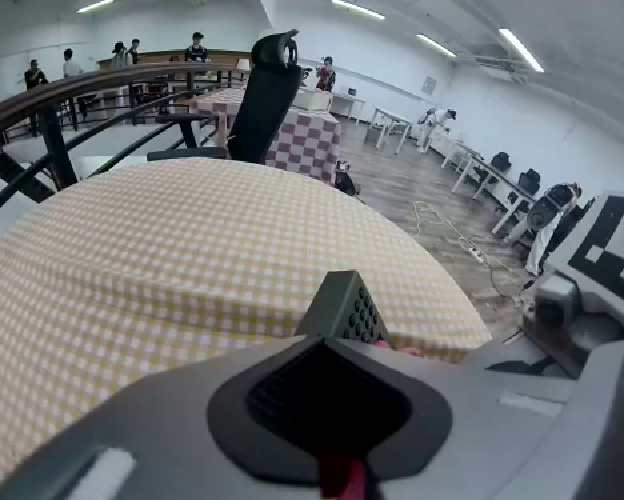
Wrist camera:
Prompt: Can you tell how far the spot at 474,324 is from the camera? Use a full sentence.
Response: The picture puts the spot at 474,324 at a depth of 31.3 cm.

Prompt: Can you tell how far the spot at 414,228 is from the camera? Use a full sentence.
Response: The picture puts the spot at 414,228 at a depth of 218.3 cm.

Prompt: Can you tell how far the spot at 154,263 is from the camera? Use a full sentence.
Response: The picture puts the spot at 154,263 at a depth of 25.7 cm.

